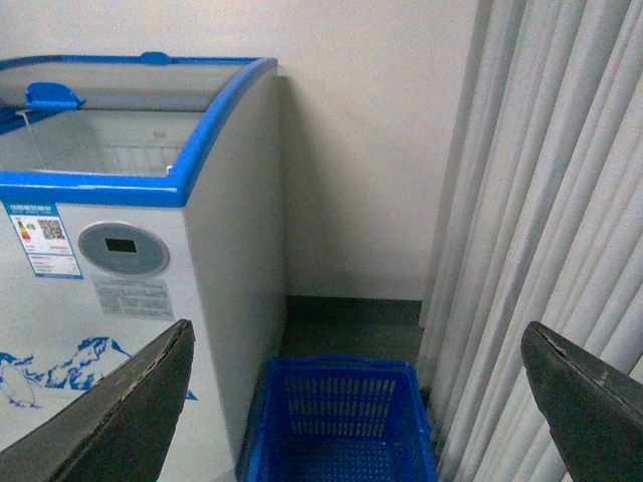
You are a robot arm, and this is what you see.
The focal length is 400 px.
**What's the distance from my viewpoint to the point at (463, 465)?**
689mm

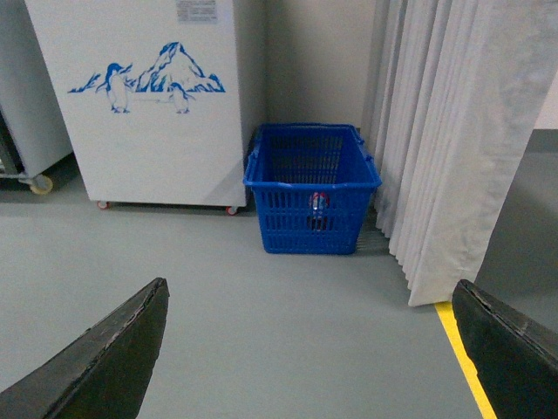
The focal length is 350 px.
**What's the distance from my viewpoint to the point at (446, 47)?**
603mm

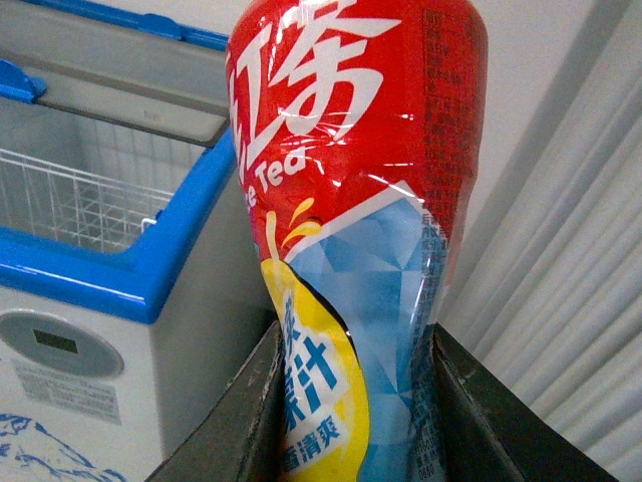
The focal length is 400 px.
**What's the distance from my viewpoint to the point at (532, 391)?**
502mm

